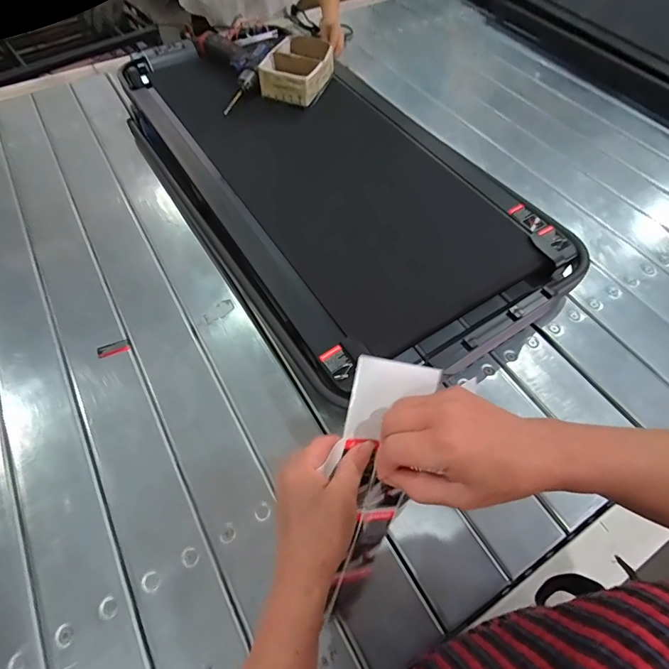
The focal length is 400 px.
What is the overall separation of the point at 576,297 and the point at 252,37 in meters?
1.10

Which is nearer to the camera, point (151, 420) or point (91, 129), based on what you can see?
point (151, 420)

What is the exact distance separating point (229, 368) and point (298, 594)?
0.42 m

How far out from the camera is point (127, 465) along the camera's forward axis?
0.56m

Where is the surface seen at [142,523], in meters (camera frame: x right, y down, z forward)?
(-0.253, 0.248, 0.523)

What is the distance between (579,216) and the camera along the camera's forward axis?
2.723 ft

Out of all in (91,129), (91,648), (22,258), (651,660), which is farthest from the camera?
(91,129)

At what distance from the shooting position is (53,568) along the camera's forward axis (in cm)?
49.6

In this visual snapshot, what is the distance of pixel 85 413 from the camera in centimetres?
60.7

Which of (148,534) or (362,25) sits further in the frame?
(362,25)

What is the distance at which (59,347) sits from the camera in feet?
2.20

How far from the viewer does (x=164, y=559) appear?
498 mm

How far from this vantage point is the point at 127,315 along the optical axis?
2.296ft

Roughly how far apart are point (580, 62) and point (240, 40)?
1.02 meters

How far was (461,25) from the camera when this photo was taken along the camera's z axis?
1348 millimetres

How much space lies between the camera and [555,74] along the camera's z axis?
3.954 feet

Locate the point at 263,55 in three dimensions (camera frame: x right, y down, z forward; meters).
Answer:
(-0.165, -0.651, 0.928)

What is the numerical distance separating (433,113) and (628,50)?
23.08 inches

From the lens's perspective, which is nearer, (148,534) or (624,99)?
(148,534)

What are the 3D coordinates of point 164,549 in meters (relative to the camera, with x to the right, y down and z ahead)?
(-0.216, 0.273, 0.505)

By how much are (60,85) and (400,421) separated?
1.45m

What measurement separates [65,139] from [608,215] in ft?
4.28

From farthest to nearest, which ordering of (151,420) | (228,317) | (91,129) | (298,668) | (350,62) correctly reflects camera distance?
(350,62), (91,129), (228,317), (151,420), (298,668)
